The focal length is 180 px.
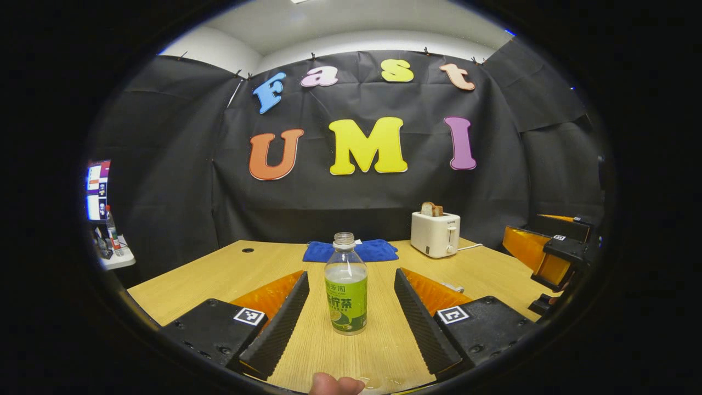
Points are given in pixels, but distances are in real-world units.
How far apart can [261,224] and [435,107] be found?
1.073 m

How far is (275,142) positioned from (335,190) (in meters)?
0.403

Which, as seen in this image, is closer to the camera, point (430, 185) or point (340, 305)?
point (340, 305)

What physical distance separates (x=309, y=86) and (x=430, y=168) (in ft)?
2.639

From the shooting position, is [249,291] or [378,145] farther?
[378,145]

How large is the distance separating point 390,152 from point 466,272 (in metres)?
0.602

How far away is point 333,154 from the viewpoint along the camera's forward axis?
724 millimetres

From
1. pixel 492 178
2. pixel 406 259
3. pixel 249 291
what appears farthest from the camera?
pixel 492 178

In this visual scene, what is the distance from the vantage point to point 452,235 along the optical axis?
0.468 meters

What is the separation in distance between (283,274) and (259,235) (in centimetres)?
40.1

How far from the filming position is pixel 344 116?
724 mm

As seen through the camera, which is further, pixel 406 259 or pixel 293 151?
pixel 293 151

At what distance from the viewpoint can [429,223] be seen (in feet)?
1.696

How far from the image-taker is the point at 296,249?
24.82 inches

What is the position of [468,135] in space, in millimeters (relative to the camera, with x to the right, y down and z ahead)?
(579, -360, 659)

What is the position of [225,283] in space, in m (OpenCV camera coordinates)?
(-0.324, 0.247, 0.309)

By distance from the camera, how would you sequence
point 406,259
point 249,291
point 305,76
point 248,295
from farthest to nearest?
point 305,76, point 406,259, point 249,291, point 248,295

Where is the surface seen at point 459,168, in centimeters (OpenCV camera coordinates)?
(50.2, -16.7, 67.9)

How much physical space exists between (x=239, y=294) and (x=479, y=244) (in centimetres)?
81.4

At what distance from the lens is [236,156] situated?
2.399ft

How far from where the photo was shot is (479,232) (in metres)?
0.630

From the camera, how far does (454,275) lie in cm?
36.3

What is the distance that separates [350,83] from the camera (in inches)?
28.71
